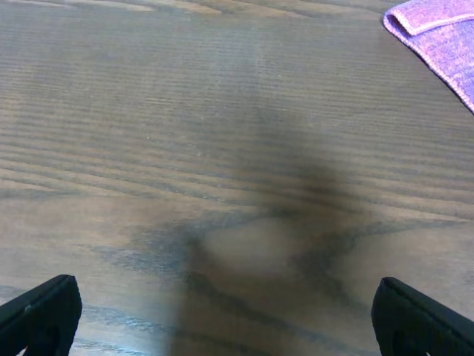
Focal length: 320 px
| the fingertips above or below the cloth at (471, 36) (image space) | below |
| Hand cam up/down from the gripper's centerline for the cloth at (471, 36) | up |
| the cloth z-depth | 26.5 cm |
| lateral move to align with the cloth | right 20.8 cm |
